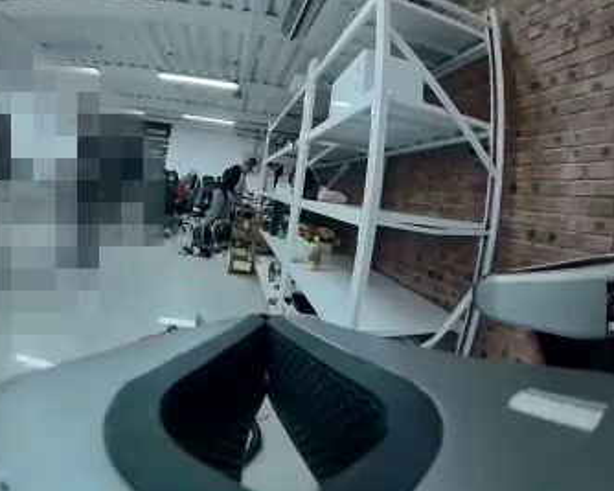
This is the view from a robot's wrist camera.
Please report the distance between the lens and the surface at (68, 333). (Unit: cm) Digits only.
134.2
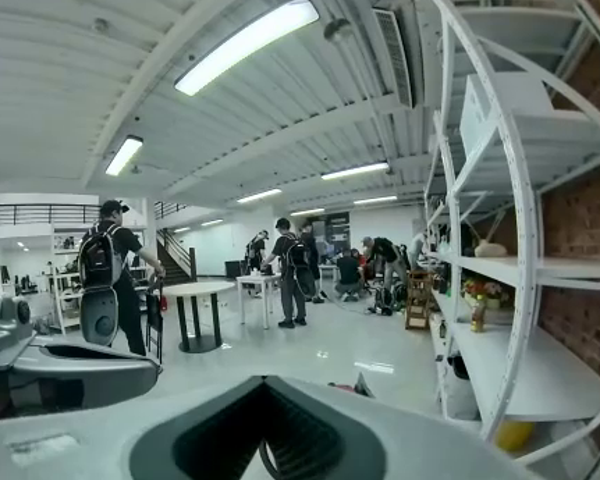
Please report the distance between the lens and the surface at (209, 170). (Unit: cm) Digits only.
362.0
